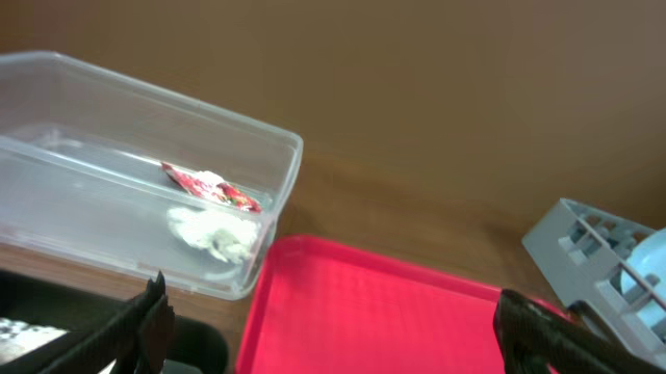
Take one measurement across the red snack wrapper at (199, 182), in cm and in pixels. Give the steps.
Real size: about 10.7 cm
Edge pixels: (166, 173), (253, 198)
Size in pixels = sqrt((253 - 166)^2 + (198 - 173)^2) = 91 px
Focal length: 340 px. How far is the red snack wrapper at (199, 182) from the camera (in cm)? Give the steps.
Distance = focal length * real size / size in pixels = 340 * 10.7 / 91 = 40.0 cm
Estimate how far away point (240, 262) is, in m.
0.333
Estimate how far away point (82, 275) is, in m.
0.286
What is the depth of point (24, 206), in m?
0.283
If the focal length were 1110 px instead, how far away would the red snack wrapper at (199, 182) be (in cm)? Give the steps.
Distance = focal length * real size / size in pixels = 1110 * 10.7 / 91 = 130.5 cm
